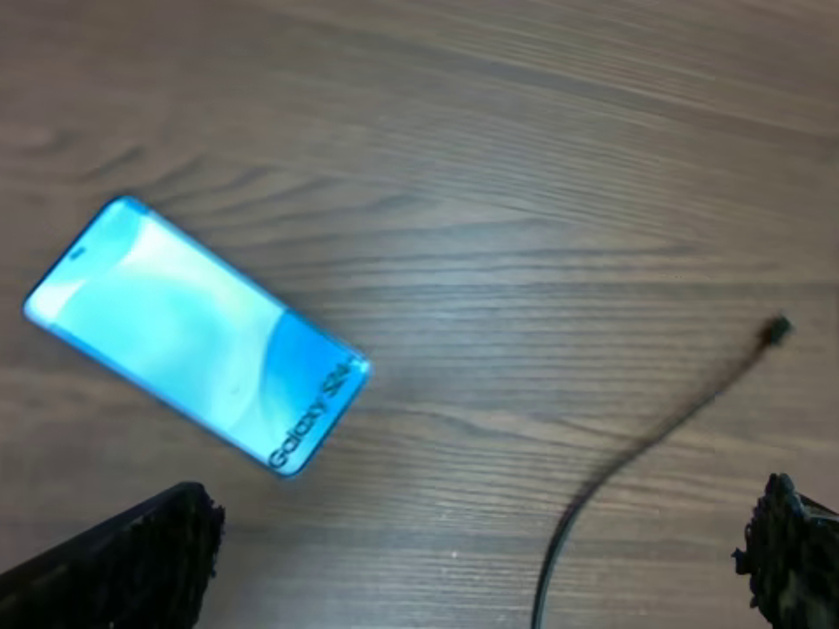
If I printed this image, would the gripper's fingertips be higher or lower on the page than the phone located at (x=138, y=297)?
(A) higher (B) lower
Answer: (B)
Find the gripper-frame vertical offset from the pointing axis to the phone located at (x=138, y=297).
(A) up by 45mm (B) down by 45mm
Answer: (B)
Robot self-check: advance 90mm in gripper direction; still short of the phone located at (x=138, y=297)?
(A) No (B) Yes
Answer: (B)
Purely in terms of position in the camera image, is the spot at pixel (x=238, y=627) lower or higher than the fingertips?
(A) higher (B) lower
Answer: (B)
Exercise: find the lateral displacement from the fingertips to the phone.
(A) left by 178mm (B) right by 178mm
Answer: (A)
